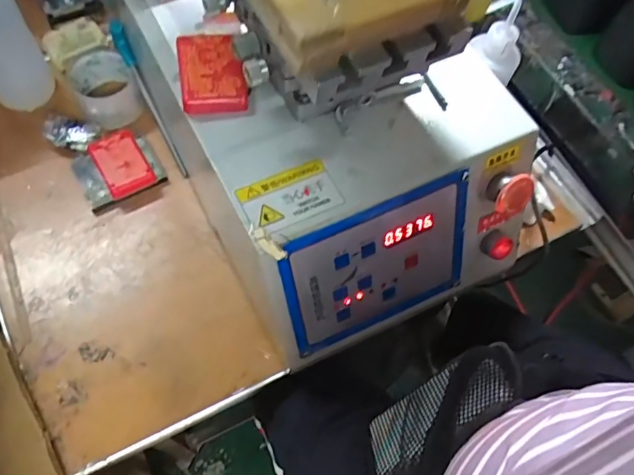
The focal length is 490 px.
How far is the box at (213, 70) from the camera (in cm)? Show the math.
Edge pixels: (211, 33), (211, 115)
Physical span ≈ 7.2 cm
Span in the image = 115 - 33 = 82 px
Depth = focal length · physical span / span in the image = 490 · 7.2 / 82 = 43.0 cm
